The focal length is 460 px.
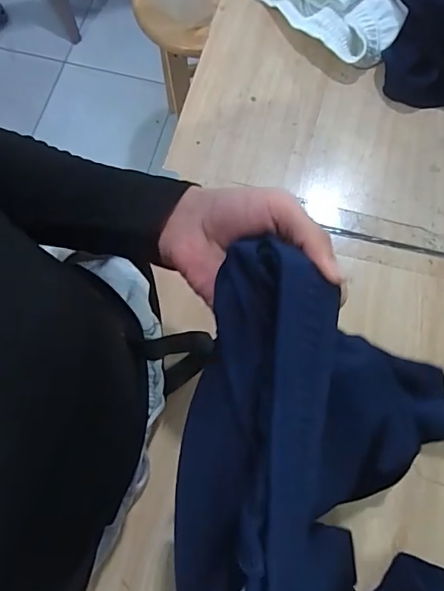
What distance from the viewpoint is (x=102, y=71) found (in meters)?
1.646

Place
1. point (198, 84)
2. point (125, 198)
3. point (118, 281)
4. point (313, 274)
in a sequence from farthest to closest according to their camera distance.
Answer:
point (198, 84), point (118, 281), point (125, 198), point (313, 274)

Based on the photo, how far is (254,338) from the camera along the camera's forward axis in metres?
0.276

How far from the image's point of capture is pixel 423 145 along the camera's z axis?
58.1 cm

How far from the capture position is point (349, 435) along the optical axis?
0.329m

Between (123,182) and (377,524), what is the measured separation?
433mm

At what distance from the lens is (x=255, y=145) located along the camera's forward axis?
1.973ft

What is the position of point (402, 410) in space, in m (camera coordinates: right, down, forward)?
(0.160, 0.099, 0.399)

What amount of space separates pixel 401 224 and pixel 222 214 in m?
0.348

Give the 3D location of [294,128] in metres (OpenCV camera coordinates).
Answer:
(0.101, -0.233, 0.604)

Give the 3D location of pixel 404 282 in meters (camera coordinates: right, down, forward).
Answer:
(0.230, -0.017, 0.549)

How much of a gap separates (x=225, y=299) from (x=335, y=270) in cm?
7.2

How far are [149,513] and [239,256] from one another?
1.182 feet

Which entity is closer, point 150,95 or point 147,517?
point 147,517

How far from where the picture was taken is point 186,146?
2.024ft

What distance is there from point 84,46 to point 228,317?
1.730m

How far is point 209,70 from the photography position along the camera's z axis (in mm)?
624

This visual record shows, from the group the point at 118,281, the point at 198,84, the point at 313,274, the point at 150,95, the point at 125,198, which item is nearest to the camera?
the point at 313,274

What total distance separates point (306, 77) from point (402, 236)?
26.8cm

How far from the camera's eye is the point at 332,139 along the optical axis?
592 mm

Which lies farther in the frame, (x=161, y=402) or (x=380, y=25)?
(x=380, y=25)

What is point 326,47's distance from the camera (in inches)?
23.27
